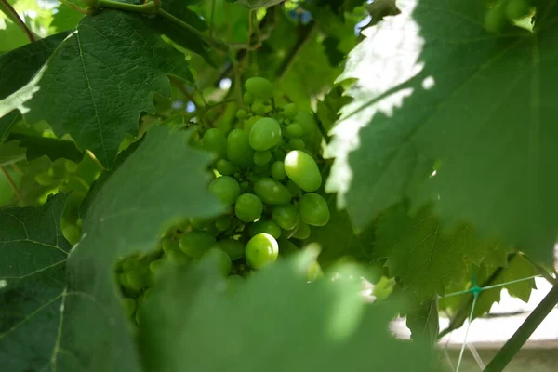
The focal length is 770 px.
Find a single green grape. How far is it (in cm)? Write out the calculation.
Pixel: (302, 170)
Edges: (288, 152), (317, 189)
Size in pixels = sqrt((317 - 288)^2 + (189 - 152)^2) = 47 px
Physical size ≈ 2.3 cm
Distance = focal length * physical size / size in pixels = 770 * 2.3 / 47 = 37.7 cm
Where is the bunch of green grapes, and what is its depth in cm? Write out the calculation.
Pixel: (249, 198)
Edges: (138, 321), (307, 124)
Size in pixels = sqrt((307 - 138)^2 + (321 - 124)^2) = 260 px
Physical size ≈ 13.2 cm
Distance = focal length * physical size / size in pixels = 770 * 13.2 / 260 = 39.1 cm
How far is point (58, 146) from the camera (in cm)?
46.8
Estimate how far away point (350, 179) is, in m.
0.336
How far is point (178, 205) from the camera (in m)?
0.299
